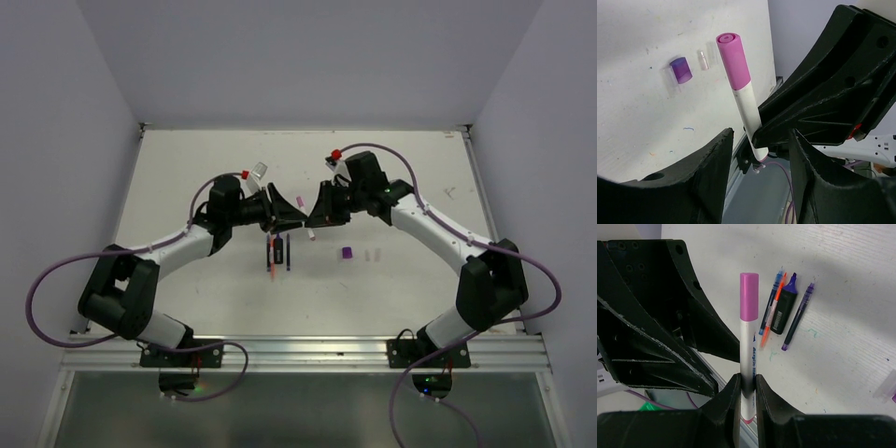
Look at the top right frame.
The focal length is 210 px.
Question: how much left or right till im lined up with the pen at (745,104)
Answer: left by 0.01 m

